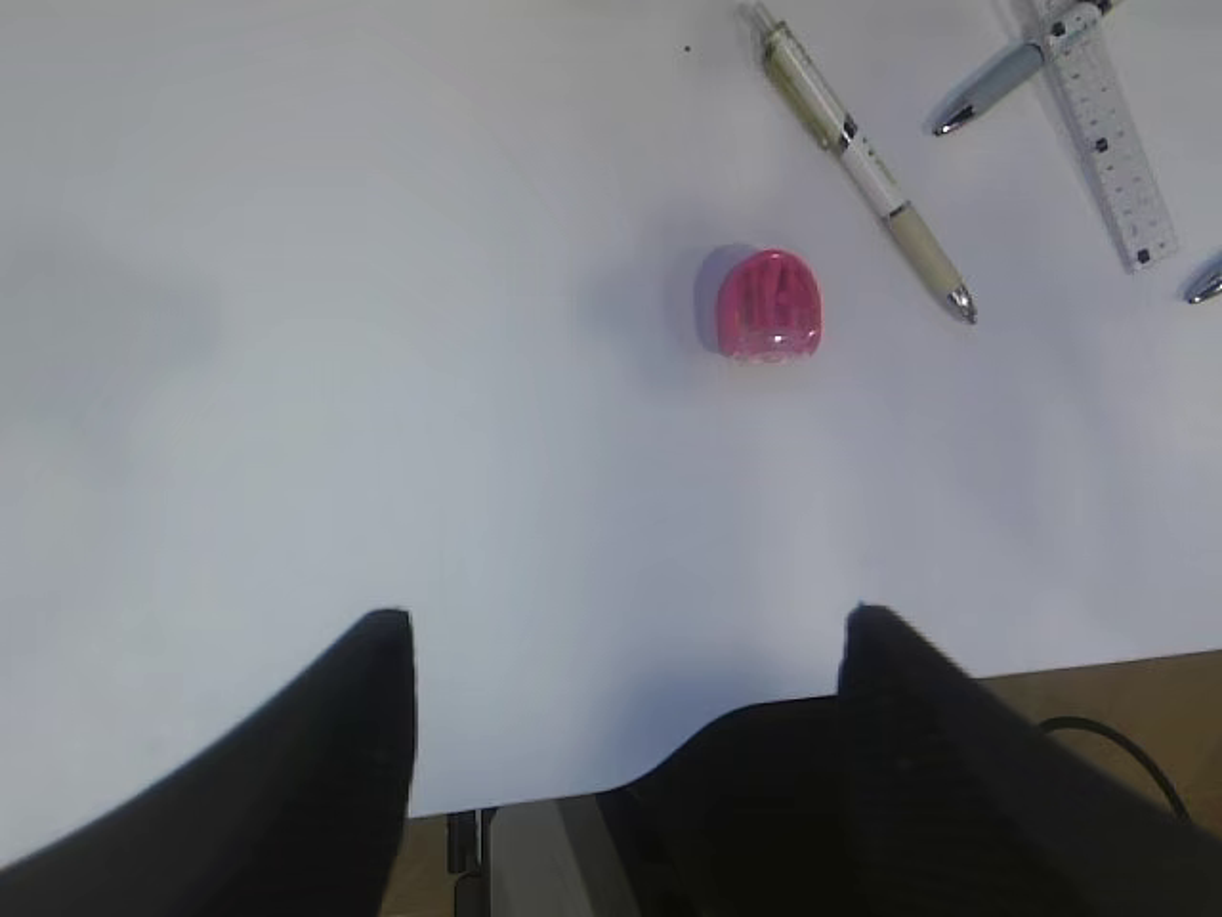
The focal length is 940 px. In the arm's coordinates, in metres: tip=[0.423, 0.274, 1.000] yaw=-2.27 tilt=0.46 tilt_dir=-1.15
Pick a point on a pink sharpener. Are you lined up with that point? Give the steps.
Pink sharpener: pixel (764, 304)
Going straight down, the gripper lands at: (492, 537)
Error right in the image ≈ 0.099 m
Error up in the image ≈ 0.086 m
Image right, in the arm's axes = (cos(yaw), sin(yaw)) = (cos(-2.27), sin(-2.27)) = (-0.644, -0.765)
Image up, in the arm's axes = (-sin(yaw), cos(yaw)) = (0.765, -0.644)
Move = error right * image right + error up * image up = 0.099 * (-0.644, -0.765) + 0.086 * (0.765, -0.644) = (0.002, -0.131) m
Goal = tip + move = (0.423, 0.274) + (0.002, -0.131) = (0.425, 0.143) m
Length of the move = sqrt(0.002^2 + (-0.131)^2) = 0.131 m
Lined up (within 0.02 m)? 0.131 >= 0.02, so no
